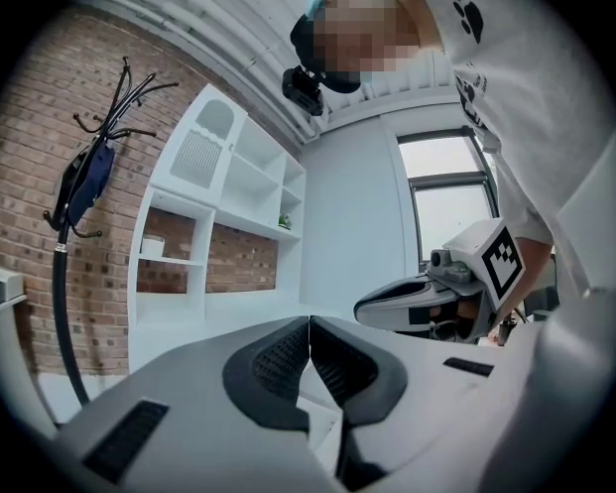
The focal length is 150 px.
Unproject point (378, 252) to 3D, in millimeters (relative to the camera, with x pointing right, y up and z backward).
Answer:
(582, -50, -1167)

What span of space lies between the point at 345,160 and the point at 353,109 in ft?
2.33

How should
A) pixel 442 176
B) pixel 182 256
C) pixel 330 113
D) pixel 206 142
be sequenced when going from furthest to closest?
pixel 330 113 → pixel 442 176 → pixel 182 256 → pixel 206 142

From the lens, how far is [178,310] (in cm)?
43.3

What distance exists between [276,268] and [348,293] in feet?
2.27

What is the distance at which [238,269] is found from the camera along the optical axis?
105.4cm

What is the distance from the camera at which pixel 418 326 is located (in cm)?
10.1

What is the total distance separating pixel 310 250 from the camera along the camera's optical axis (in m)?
1.46

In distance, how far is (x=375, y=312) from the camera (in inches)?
5.00

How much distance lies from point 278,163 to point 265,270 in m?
0.88

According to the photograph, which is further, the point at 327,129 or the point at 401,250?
the point at 327,129

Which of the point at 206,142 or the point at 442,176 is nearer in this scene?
the point at 206,142

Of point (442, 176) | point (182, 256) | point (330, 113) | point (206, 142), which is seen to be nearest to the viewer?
point (206, 142)

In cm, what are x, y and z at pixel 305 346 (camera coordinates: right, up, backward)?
(-0.2, -7.2, -9.6)

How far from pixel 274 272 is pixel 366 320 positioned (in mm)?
1301

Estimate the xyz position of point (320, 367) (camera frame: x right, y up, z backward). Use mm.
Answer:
(9, -84, -87)

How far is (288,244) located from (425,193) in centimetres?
138.8

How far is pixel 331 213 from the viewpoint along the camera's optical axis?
140.5cm

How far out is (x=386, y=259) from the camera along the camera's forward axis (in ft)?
3.71

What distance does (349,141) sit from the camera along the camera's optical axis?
139.4 cm

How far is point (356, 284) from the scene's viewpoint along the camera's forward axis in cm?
121.9

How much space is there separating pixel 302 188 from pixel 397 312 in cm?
126.7

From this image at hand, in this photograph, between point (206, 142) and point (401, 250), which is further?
point (401, 250)
